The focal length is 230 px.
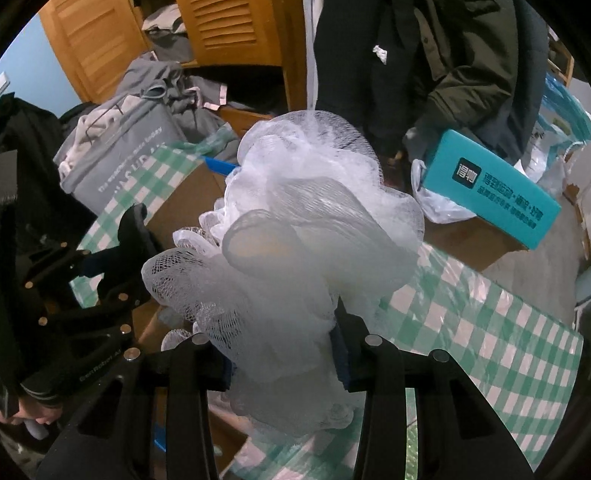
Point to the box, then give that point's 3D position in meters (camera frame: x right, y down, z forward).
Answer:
(183, 198), at (-0.149, -0.056, 0.283)

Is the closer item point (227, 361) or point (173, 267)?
point (227, 361)

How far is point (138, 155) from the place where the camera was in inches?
18.04

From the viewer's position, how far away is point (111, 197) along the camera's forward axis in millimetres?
441

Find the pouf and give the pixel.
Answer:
[315,228]

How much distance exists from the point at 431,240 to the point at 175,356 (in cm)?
63.5

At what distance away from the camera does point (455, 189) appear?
375mm

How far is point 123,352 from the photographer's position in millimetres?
88

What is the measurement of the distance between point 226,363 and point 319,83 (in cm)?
54.5

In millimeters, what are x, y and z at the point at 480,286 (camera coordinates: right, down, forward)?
(271, 69, 256)

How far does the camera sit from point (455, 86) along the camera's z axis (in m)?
0.276

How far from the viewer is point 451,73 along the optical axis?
0.284 metres

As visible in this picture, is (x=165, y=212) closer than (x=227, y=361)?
No

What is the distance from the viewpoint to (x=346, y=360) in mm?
72

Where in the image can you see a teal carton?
(496,190)

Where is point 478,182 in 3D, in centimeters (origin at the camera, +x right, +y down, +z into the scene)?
(35.6, -11.0, 33.8)

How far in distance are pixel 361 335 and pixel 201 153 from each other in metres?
0.582

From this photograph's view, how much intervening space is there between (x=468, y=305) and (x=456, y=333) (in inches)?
1.74

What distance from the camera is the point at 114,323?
0.101 metres
